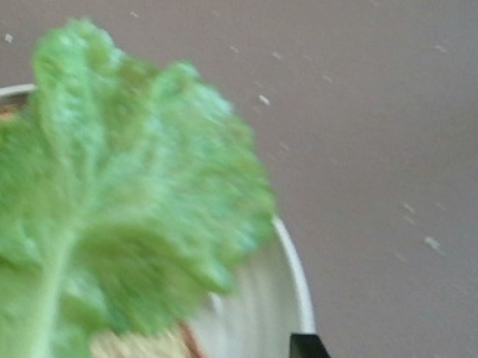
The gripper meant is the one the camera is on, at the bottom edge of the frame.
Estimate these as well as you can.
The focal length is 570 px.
1. Tell me how far into the scene the lettuce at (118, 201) sits, measured from the camera.
Somewhere near 201mm.
2. Exercise: find the lateral displacement from the fingertips to the lettuce.
Maybe 5mm left.
3. Using the camera on the wrist, should the hand be nudged up or down to point right at the lettuce?
Shift up, then it points at the lettuce.
